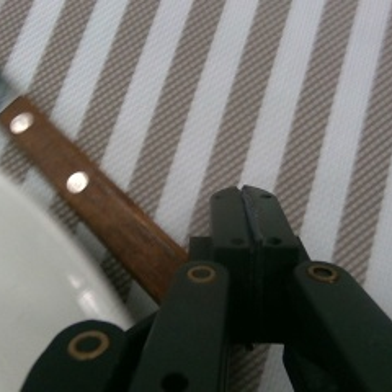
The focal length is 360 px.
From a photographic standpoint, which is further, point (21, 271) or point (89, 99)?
point (89, 99)

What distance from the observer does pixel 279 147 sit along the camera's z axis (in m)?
0.115

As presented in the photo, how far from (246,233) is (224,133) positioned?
4.9 centimetres

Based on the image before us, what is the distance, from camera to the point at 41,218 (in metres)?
0.080

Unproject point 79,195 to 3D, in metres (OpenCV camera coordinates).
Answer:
(-0.036, 0.000, 0.110)

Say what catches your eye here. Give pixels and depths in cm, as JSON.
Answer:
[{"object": "wooden-handled knife", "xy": [94, 196], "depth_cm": 11.0}]

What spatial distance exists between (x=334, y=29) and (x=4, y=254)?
123 millimetres

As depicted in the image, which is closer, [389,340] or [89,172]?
[389,340]

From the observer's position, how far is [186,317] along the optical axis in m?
0.058

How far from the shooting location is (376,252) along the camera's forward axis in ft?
0.356

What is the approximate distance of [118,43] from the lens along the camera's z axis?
0.125 metres

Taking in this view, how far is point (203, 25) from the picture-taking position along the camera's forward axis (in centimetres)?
12.5

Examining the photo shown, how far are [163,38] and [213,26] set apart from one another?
0.058ft

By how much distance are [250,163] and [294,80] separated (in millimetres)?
33

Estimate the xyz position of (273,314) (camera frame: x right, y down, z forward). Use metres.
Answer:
(0.017, 0.026, 0.077)

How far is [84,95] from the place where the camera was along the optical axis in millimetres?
122

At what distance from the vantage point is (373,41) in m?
0.120
